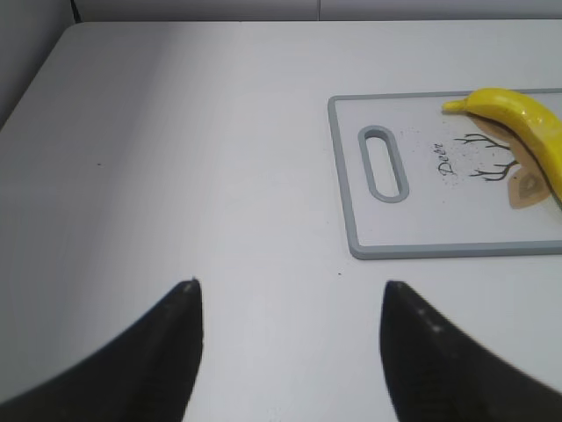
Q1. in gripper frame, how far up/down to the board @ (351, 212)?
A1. The gripper should go 8.7 cm down.

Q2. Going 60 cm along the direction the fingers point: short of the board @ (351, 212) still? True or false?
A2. False.

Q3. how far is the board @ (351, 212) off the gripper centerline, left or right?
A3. From here, 6.3 cm right.

